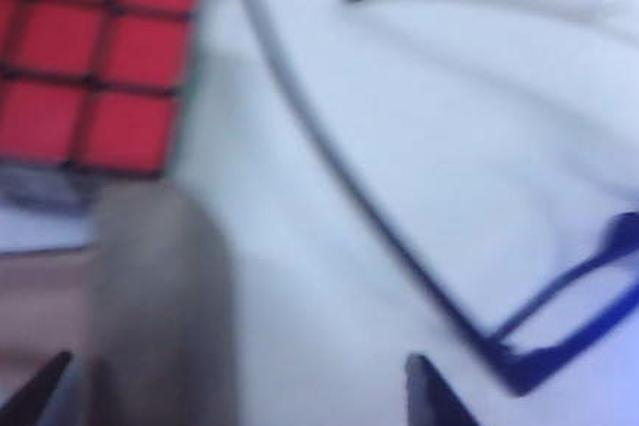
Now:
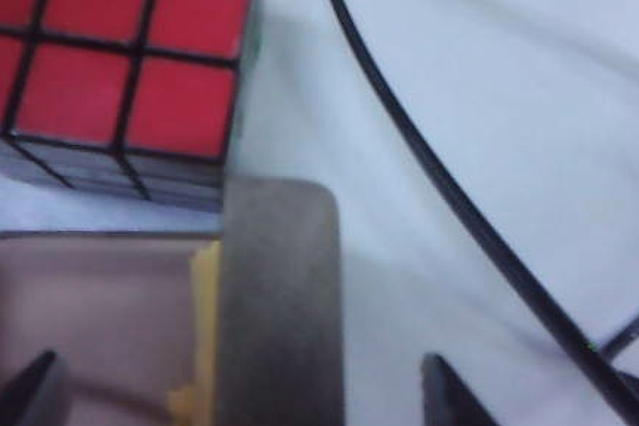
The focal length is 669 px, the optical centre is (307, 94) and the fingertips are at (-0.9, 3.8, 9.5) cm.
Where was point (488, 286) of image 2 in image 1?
[395, 282]
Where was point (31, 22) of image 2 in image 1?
[0, 61]
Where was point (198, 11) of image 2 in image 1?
[143, 49]
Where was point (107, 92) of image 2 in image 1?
[62, 119]
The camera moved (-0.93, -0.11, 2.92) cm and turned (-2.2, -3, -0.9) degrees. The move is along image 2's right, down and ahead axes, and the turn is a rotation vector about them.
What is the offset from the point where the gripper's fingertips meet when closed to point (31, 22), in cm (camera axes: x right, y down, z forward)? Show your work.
Match in image 1: (0, 61)
Lens distortion: small, but the shift is too small to rely on once the turn is undone
Estimated depth: about 12.1 cm
Right of the camera = (x - centre x) * depth / focal length = (31 - 307) * 12.1 / 669 = -5.0 cm
Down from the camera = (y - centre y) * depth / focal length = (22 - 94) * 12.1 / 669 = -1.3 cm
From the fingertips = (right, down, depth) - fingertips = (-5.0, -1.3, 12.1) - (-0.9, 3.8, 9.5) = (-4.1, -5.1, 2.6) cm
Between the fingers? no
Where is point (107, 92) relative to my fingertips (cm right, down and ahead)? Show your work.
Match in image 1: (62, 119)
Lens distortion: small
With the camera's turn undone = (62, 119) rotated by (2.2, 3, 0.9) degrees = (101, 90)
Parallax in x = 101 - 107 = -6 px, too small to triangulate
Estimated depth: about 11.8 cm
Right of the camera = (x - centre x) * depth / focal length = (107 - 307) * 11.8 / 669 = -3.5 cm
Down from the camera = (y - centre y) * depth / focal length = (92 - 94) * 11.8 / 669 = 0.0 cm
From the fingertips = (right, down, depth) - fingertips = (-3.5, 0.0, 11.8) - (-0.9, 3.8, 9.5) = (-2.6, -3.8, 2.3) cm
Between the fingers? no
